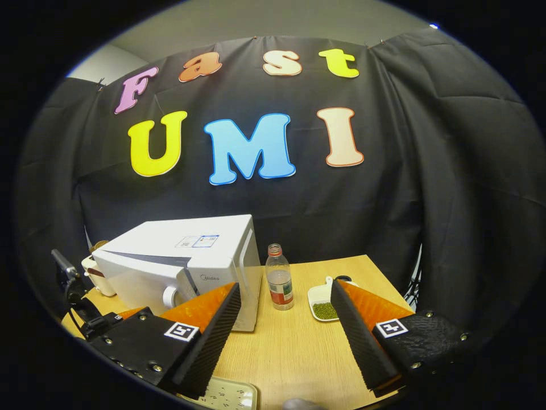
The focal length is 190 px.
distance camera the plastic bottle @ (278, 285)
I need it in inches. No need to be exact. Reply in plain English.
I'd estimate 15 in.

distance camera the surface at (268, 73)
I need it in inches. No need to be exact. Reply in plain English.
I'd estimate 24 in.

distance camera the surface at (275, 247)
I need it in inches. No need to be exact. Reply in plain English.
I'd estimate 15 in.

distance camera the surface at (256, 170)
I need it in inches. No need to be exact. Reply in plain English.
I'd estimate 27 in.

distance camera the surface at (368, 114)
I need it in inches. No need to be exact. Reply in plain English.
I'd estimate 24 in.

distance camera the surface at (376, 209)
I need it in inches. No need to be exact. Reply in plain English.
I'd estimate 26 in.

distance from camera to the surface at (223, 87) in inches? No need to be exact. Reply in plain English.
Maybe 24 in.

